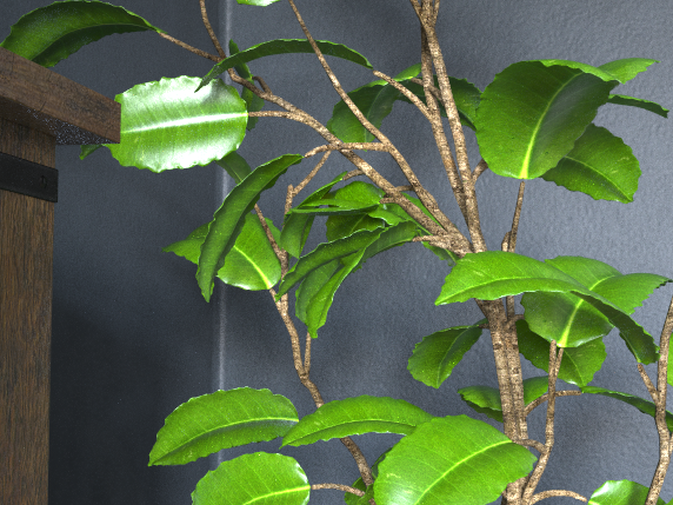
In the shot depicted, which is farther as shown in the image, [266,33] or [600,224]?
[266,33]

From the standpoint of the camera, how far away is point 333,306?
2.34m

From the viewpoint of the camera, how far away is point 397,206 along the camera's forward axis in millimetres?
1302

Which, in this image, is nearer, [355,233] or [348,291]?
[355,233]

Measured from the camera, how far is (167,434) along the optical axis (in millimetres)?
1426

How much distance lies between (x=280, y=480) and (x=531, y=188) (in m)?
1.18

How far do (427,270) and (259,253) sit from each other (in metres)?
0.85

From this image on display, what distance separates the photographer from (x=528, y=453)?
100 centimetres

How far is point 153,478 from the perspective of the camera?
2096mm

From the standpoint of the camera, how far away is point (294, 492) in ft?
4.08

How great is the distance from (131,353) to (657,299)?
3.51 ft

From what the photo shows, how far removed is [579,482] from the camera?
84.4 inches

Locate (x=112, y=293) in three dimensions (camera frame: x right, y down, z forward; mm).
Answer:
(-411, 77, 1958)

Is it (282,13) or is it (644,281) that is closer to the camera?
(644,281)

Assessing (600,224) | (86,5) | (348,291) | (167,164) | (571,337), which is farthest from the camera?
(348,291)

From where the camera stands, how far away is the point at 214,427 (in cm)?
144

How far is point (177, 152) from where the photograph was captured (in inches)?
50.7

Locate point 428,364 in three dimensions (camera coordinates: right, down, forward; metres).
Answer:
(0.12, 0.15, 1.38)

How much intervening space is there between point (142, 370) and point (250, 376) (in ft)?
1.21

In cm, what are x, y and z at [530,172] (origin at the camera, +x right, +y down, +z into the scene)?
(22, -9, 117)

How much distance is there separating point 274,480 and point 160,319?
96cm

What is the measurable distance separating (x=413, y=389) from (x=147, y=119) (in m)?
1.16

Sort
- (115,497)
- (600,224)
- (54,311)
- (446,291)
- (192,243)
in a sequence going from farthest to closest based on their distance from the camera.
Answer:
(600,224)
(115,497)
(54,311)
(192,243)
(446,291)
